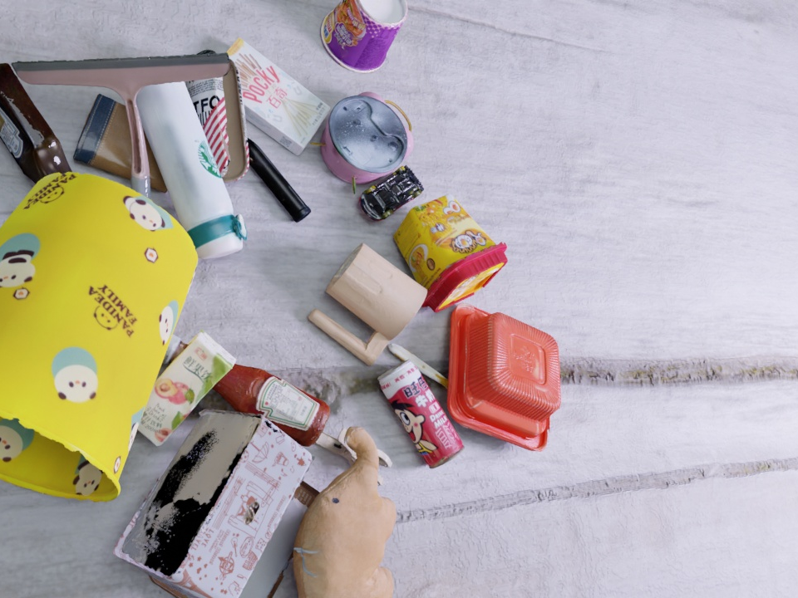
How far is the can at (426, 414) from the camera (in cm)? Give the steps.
Edges: (391, 369), (447, 461)
True size ≈ 13.7 cm
Apparent size = √((447 − 391)² + (461 − 369)²) = 108 px
Focal length ≈ 760 px
Distance = focal length × true size / apparent size = 760 × 13.7 / 108 = 96.4 cm
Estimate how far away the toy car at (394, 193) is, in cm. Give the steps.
Edges: (363, 212), (416, 175)
True size ≈ 9.0 cm
Apparent size = √((416 − 363)² + (212 − 175)²) = 65 px
Distance = focal length × true size / apparent size = 760 × 9.0 / 65 = 105.2 cm
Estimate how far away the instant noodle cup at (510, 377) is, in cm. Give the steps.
Edges: (505, 314), (506, 441)
True size ≈ 17.1 cm
Apparent size = √((506 − 505)² + (441 − 314)²) = 127 px
Distance = focal length × true size / apparent size = 760 × 17.1 / 127 = 102.3 cm
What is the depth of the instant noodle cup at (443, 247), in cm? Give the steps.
Edges: (424, 203), (471, 295)
True size ≈ 14.1 cm
Apparent size = √((471 − 424)² + (295 − 203)²) = 103 px
Distance = focal length × true size / apparent size = 760 × 14.1 / 103 = 104.0 cm
